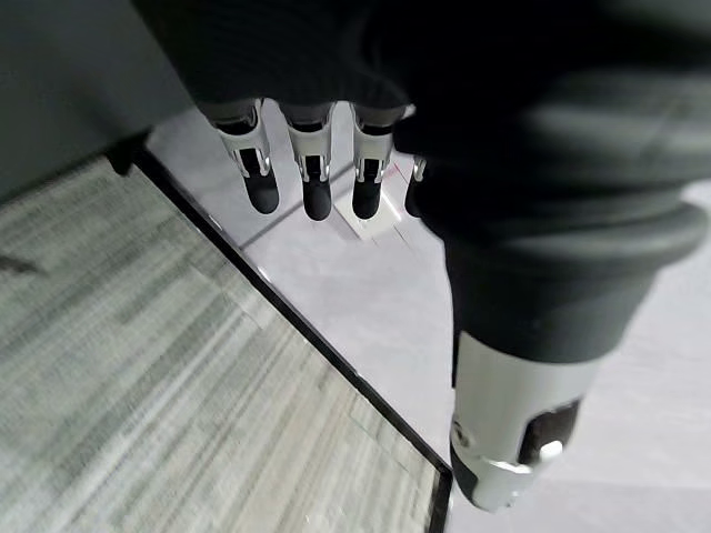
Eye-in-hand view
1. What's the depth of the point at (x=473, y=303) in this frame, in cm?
6.8 centimetres.
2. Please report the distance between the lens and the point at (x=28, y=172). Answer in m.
0.320 metres.
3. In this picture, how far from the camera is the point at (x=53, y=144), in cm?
30.9 centimetres.
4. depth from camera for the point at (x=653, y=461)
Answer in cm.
67.3 centimetres.
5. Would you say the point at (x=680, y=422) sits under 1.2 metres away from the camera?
Yes.
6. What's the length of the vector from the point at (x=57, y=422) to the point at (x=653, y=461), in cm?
102.6 centimetres.
